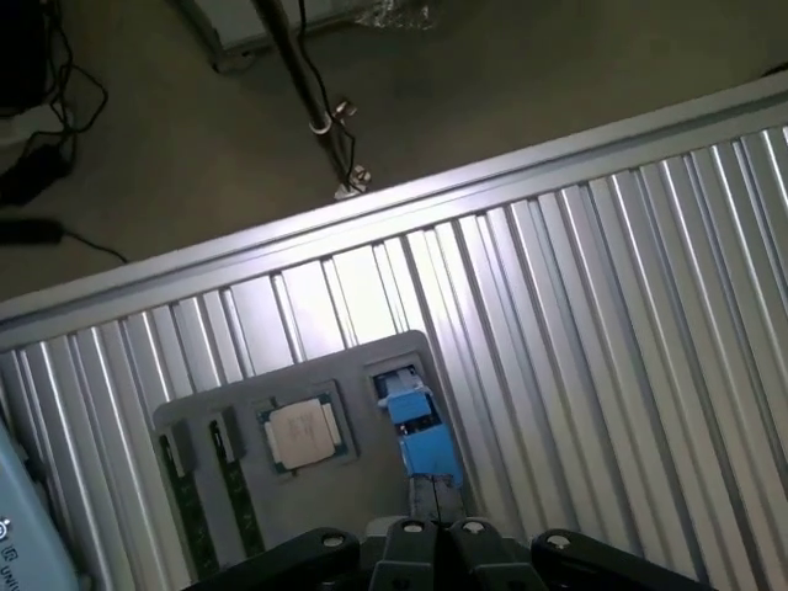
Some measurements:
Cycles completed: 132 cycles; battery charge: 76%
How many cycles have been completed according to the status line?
132 cycles
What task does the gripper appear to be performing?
Handling computer components
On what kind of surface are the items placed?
A ridged, silver metallic surface
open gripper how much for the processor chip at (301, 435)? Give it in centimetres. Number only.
4.9
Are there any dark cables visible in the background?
Yes, dark cables are visible in the background.
